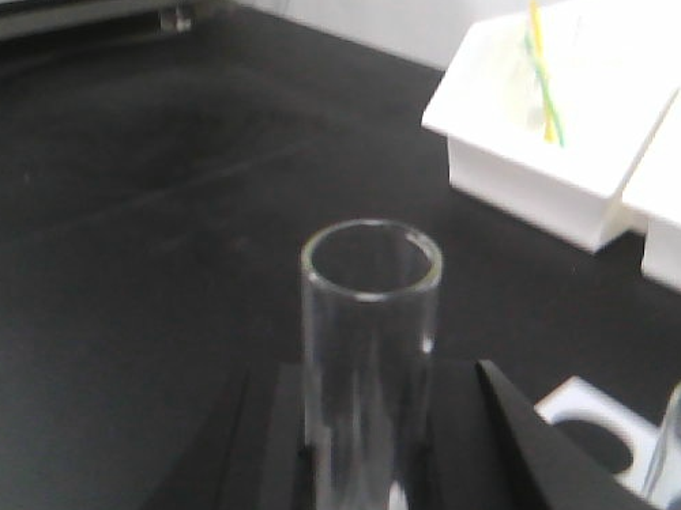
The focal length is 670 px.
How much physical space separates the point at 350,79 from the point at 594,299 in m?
0.455

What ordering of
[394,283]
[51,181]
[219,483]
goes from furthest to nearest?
1. [51,181]
2. [394,283]
3. [219,483]

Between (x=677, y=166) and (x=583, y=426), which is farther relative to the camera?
(x=677, y=166)

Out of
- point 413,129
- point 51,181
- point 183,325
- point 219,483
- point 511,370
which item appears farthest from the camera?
point 413,129

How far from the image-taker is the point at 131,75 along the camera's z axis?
82.7cm

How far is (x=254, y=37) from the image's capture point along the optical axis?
976mm

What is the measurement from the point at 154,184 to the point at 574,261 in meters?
0.344

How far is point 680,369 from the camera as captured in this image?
380 mm

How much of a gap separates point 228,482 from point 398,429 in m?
0.026

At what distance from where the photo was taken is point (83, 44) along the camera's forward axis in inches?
33.75

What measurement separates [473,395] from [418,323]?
0.015 m

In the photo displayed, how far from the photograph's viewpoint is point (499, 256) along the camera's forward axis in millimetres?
478

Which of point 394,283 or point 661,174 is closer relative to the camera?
point 394,283

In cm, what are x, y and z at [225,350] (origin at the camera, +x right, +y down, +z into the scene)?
(-6.6, 5.5, 39.4)

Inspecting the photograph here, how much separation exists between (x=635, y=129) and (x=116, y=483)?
1.099ft

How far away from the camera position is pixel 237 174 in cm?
59.6

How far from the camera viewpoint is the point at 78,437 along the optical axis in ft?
1.111

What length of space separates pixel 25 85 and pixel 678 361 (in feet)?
2.380

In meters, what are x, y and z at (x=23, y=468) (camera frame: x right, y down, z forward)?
(-0.146, 0.098, 0.322)

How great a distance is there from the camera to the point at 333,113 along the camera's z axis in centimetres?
73.0

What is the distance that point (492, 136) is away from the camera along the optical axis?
472 millimetres

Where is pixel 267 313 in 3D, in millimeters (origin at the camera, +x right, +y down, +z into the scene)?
(-45, 37, 425)

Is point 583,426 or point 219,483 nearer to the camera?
point 219,483
